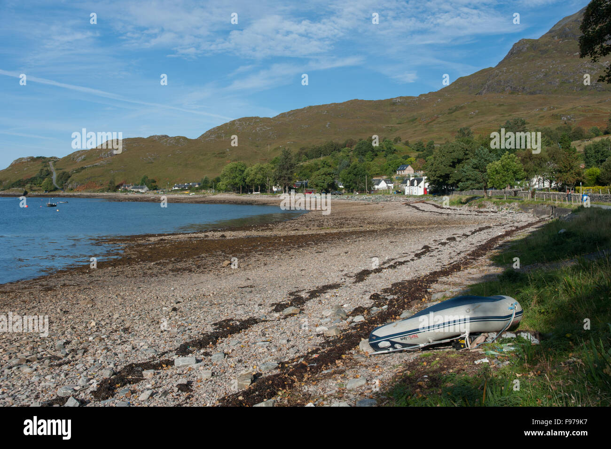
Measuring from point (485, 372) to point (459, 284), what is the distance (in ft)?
26.6

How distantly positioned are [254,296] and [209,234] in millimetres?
24709

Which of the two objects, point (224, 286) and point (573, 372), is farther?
point (224, 286)

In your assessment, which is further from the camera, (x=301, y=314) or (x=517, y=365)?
(x=301, y=314)

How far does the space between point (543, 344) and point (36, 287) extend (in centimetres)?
2099

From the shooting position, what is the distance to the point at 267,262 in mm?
23203

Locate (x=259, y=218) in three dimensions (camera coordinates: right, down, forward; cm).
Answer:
(-778, -103, 6175)

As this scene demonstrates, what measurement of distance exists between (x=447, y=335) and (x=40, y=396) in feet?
28.0

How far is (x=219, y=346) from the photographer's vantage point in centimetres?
981

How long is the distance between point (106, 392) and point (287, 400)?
391 cm

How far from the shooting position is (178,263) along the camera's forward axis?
2369 cm

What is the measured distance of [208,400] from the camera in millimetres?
6957

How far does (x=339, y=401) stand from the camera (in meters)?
6.21

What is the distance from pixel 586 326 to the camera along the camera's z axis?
6.97 m

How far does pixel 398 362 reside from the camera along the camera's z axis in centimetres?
758

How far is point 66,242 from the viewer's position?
114 feet

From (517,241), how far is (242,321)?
18.9 m

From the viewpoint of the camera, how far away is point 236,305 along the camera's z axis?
13797 millimetres

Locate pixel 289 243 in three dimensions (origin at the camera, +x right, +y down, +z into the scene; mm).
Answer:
(-1336, 1596, 31188)
